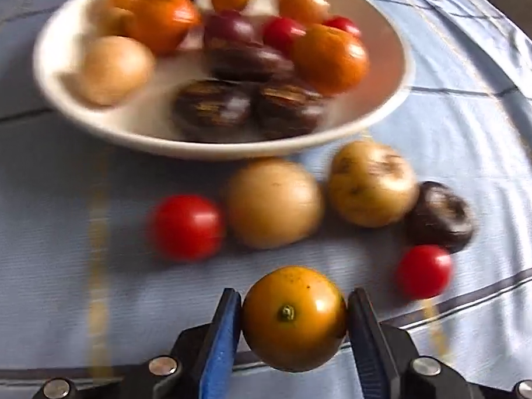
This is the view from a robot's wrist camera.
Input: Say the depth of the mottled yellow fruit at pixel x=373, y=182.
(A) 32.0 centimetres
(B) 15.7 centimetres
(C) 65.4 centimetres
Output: (B) 15.7 centimetres
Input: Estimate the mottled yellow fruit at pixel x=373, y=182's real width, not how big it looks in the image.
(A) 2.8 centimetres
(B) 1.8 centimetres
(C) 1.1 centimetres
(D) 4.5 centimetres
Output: (D) 4.5 centimetres
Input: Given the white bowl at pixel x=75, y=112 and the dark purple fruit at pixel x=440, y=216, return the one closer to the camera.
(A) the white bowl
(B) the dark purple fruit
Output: (A) the white bowl
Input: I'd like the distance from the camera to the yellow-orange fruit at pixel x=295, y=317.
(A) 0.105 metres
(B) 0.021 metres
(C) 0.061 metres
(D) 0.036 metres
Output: (A) 0.105 metres
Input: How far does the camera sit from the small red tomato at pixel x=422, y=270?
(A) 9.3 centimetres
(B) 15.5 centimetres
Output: (B) 15.5 centimetres
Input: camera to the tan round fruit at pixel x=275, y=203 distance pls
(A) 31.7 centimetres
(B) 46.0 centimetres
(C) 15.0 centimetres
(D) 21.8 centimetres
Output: (C) 15.0 centimetres
